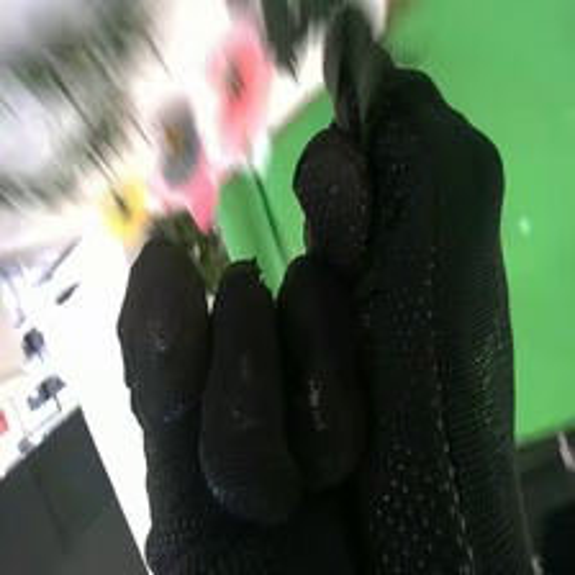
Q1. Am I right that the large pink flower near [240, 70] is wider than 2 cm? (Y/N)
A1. Y.

